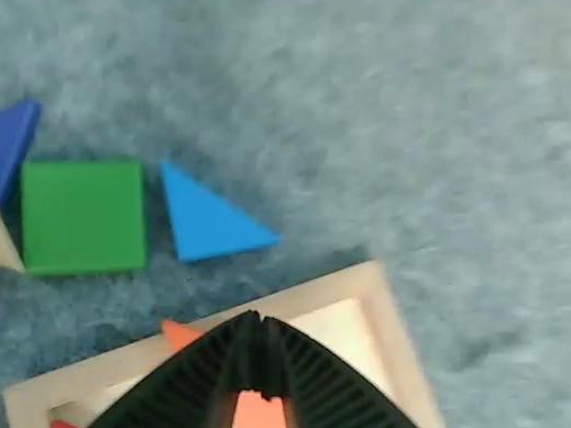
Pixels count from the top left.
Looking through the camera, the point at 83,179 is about 15.8 cm away.
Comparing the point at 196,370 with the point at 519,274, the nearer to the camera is the point at 196,370.
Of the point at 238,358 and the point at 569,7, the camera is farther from the point at 569,7.
